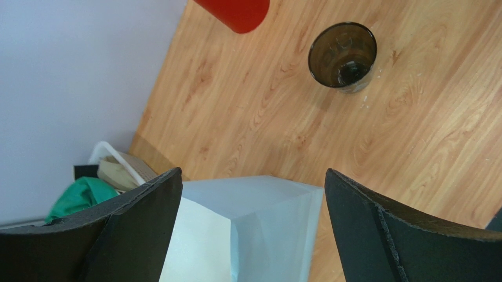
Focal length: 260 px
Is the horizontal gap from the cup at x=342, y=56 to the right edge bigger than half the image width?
no

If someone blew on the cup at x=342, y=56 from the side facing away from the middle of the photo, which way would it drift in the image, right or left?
left

